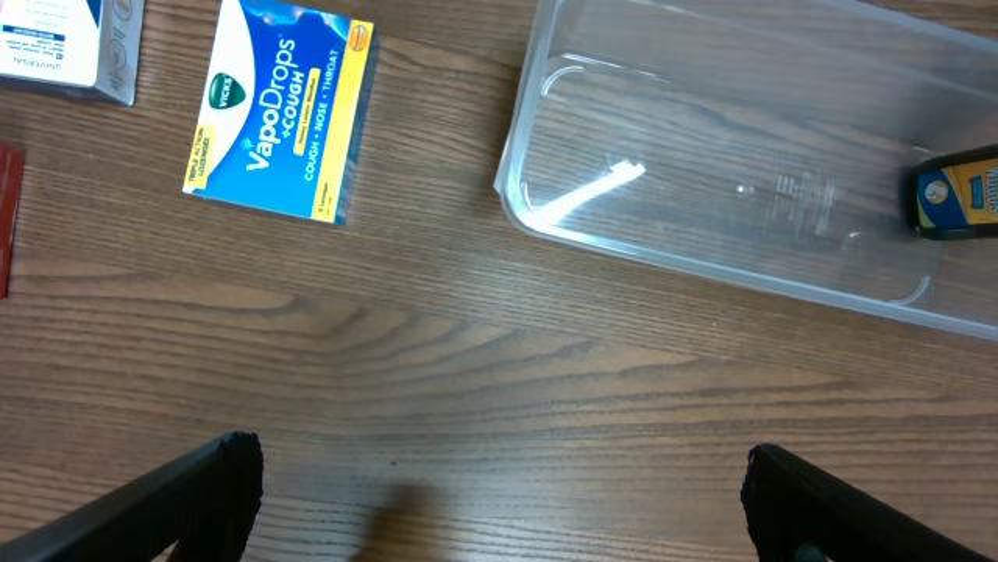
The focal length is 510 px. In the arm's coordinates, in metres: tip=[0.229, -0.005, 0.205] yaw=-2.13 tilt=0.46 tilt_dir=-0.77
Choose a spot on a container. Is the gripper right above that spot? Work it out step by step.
Container: pixel (729, 119)
Where the gripper would land: (461, 333)
Gap right in the picture ≈ 0.169 m
Gap up in the picture ≈ 0.137 m
Picture right, in the arm's axes = (cos(yaw), sin(yaw)) = (cos(-2.13), sin(-2.13)) = (-0.531, -0.848)
Picture up, in the arm's axes = (-sin(yaw), cos(yaw)) = (0.848, -0.531)
Move = gap right × picture right + gap up × picture up = 0.169 × (-0.531, -0.848) + 0.137 × (0.848, -0.531) = (0.026, -0.216) m
Target = tip + move = (0.229, -0.005) + (0.026, -0.216) = (0.255, -0.221) m
Length of the move = √(0.026² + (-0.216)²) = 0.218 m
Lined up (within 0.02 m)? 0.218 ≥ 0.02, so no
